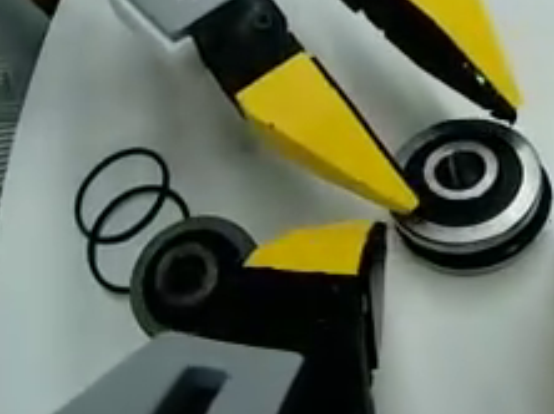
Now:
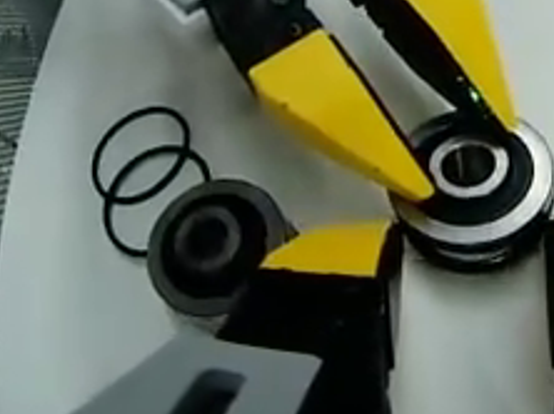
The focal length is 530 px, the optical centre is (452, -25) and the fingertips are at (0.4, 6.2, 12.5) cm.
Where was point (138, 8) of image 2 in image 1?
[119, 50]
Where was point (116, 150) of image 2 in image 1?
[98, 191]
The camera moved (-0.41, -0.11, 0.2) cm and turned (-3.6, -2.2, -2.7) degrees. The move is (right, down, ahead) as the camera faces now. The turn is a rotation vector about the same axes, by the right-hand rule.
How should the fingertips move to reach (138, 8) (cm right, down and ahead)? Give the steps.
Same point in image 1: (119, 50)
Lens distortion: too large to triangulate
Depth ≈ 23.2 cm
Right of the camera ≈ -15.7 cm
Down from the camera ≈ 1.7 cm
Offset = (right, down, depth) − fingertips = (-15.7, 1.7, 23.2) − (0.4, 6.2, 12.5) = (-16.1, -4.5, 10.7) cm
If I closed now, would that point be between the fingertips? no
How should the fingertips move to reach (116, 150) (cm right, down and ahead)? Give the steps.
Same point in image 1: (98, 191)
Lens distortion: too large to triangulate
Depth ≈ 15.7 cm
Right of the camera ≈ -12.3 cm
Down from the camera ≈ 6.4 cm
Offset = (right, down, depth) − fingertips = (-12.3, 6.4, 15.7) − (0.4, 6.2, 12.5) = (-12.7, 0.2, 3.2) cm
If I closed now, would that point be between the fingertips? no
